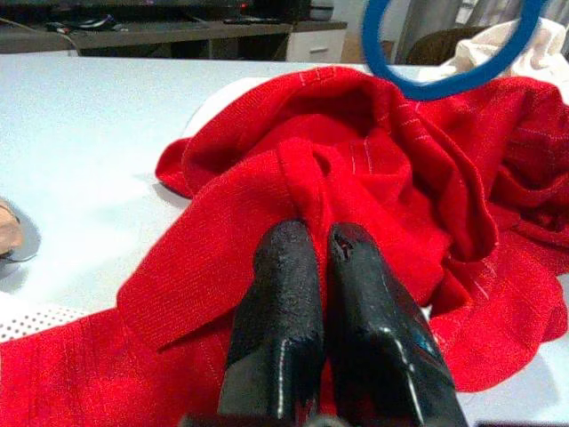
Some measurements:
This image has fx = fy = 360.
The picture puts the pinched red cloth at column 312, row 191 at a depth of 9.7 cm.
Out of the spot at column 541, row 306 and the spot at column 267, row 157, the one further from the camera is the spot at column 541, row 306.
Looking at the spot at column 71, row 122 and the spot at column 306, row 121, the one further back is the spot at column 71, row 122.
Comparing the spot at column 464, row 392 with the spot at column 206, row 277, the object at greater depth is the spot at column 464, row 392.
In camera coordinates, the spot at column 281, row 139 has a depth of 15.6 cm.
